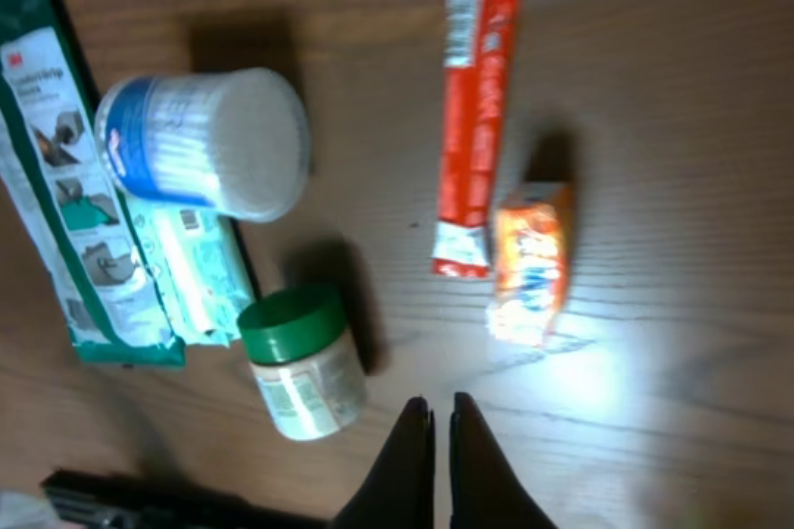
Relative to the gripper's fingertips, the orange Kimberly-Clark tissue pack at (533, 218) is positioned 4.4 centimeters right, 0.0 centimeters up and 13.1 centimeters forward.
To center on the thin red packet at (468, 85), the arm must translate right.
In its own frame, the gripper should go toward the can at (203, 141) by 11.0 centimeters left and 3.0 centimeters up.
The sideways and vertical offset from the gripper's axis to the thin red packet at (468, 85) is 1.7 centimeters right and 5.2 centimeters up.
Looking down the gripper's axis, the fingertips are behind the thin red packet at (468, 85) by 18.3 centimeters.
